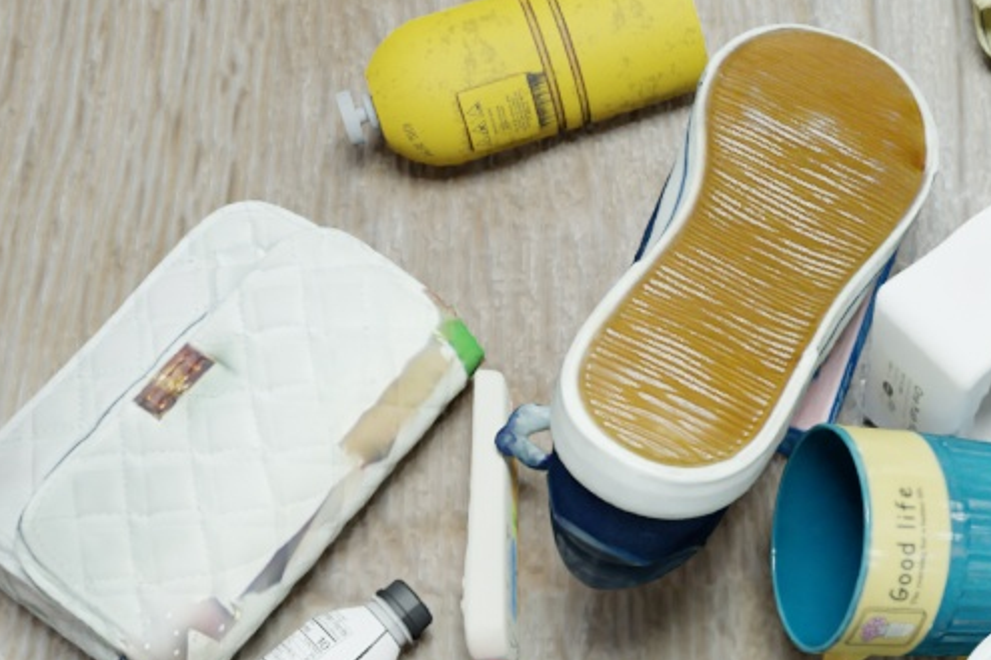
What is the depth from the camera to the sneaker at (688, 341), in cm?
73.1
